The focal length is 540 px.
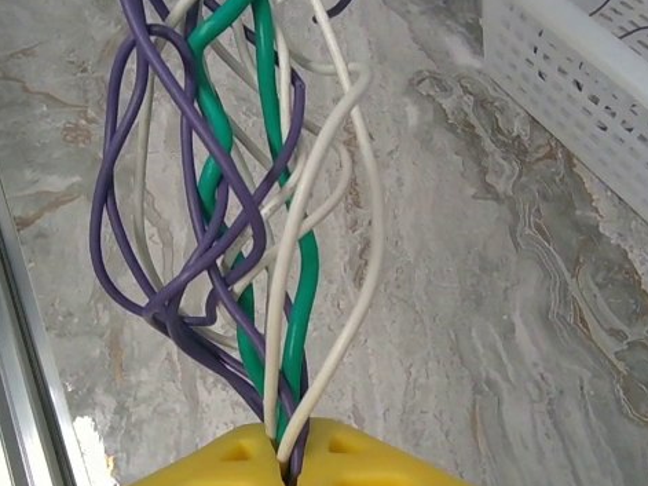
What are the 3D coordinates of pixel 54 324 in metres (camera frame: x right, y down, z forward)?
(-0.147, 0.044, 0.282)

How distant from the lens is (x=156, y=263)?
0.30 metres

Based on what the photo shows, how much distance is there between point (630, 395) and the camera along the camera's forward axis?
0.27 m

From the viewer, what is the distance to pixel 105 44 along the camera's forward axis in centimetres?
37.1

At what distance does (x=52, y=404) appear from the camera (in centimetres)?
26.4

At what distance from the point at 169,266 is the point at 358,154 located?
0.431 feet

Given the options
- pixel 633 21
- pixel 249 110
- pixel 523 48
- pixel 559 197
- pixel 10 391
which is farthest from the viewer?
pixel 633 21

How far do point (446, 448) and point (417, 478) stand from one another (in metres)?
0.21

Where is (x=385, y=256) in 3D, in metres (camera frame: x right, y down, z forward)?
(0.034, 0.008, 0.303)

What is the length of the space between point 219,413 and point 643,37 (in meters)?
0.35

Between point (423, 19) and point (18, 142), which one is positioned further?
point (423, 19)

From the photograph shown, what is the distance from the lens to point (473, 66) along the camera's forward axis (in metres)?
0.36

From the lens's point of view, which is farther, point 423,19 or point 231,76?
point 423,19

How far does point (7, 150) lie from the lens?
13.03 inches

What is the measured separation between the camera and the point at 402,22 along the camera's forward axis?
0.38 m

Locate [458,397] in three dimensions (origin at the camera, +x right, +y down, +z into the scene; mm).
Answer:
(66, 77, 271)

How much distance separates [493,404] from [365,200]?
129mm

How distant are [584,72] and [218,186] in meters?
0.23

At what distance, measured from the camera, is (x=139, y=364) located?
0.898ft

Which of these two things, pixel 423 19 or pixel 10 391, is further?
pixel 423 19

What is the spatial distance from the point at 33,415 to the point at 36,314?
2.20 inches

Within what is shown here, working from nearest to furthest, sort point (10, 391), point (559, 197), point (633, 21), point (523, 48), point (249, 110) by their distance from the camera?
1. point (10, 391)
2. point (523, 48)
3. point (559, 197)
4. point (249, 110)
5. point (633, 21)

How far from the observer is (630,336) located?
0.939ft
